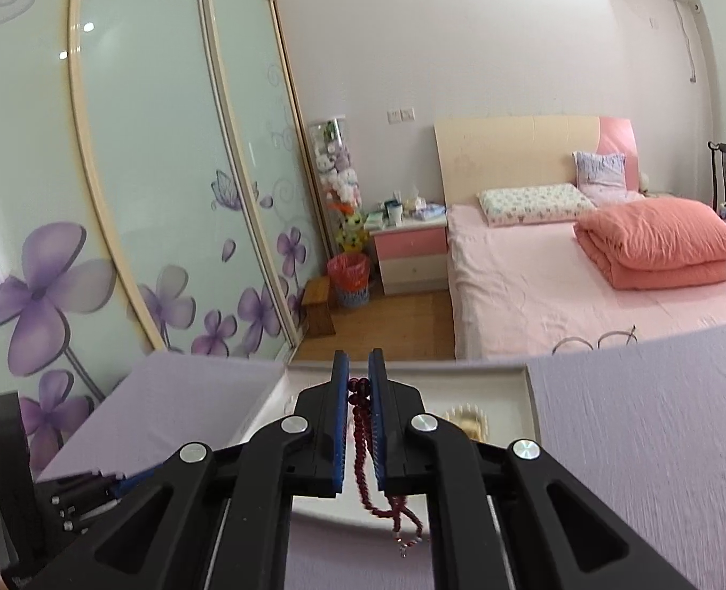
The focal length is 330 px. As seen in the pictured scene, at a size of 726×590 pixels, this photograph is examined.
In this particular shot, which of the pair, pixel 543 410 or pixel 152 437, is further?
pixel 152 437

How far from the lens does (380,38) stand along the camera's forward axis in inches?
65.72

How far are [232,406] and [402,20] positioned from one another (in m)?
2.294

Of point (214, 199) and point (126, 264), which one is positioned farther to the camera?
point (214, 199)

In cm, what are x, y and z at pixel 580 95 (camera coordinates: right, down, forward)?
(148.4, -131.6, 155.0)

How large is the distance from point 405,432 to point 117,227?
40.86 inches

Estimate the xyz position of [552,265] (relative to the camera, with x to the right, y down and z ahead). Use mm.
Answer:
(787, -114, 1201)

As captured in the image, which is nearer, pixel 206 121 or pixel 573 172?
pixel 206 121

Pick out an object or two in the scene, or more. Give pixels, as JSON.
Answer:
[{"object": "dangling dark-red bead necklace", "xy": [363, 427]}]

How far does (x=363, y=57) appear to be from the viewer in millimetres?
1757

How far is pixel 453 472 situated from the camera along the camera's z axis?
0.063 m

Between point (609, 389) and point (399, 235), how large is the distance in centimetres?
170.4

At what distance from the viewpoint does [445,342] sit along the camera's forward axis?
5.346 ft

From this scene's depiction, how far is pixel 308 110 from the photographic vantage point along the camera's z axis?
1.989 metres

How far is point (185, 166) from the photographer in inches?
41.96

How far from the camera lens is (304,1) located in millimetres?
1584

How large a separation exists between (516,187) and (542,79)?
0.797 metres

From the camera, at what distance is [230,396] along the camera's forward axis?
452mm
